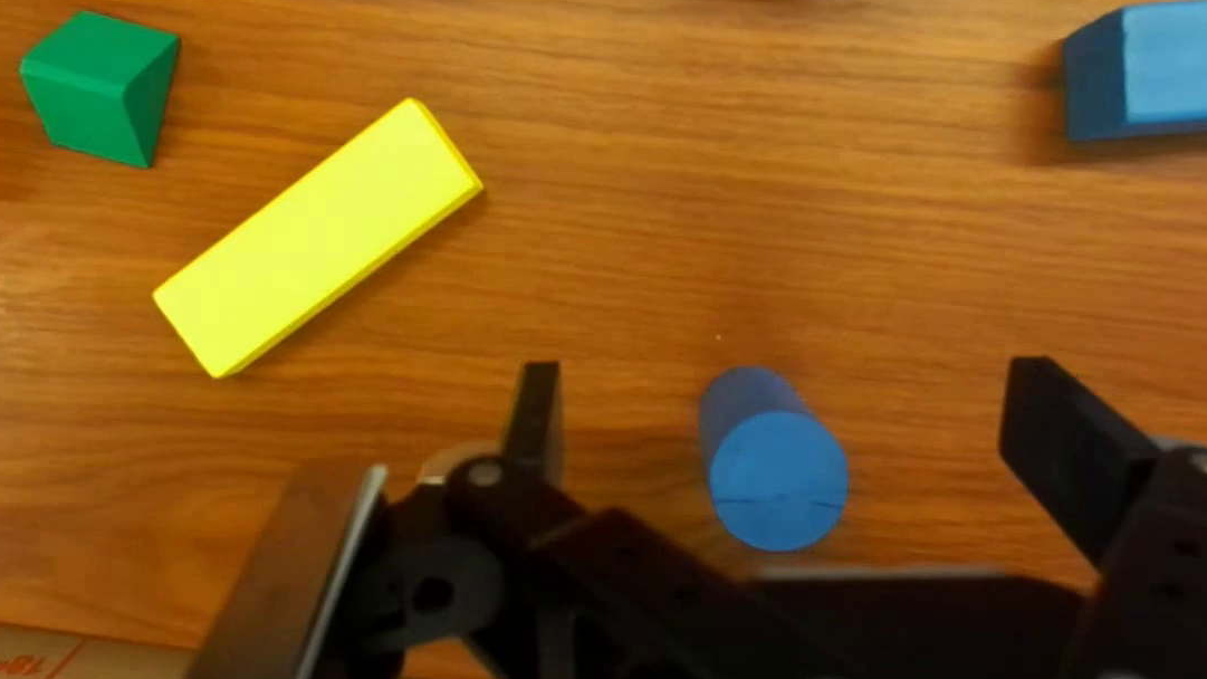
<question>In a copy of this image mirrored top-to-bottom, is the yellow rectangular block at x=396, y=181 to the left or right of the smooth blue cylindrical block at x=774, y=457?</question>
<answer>left</answer>
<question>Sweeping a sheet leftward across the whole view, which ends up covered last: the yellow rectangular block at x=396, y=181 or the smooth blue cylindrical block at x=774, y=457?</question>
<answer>the yellow rectangular block</answer>
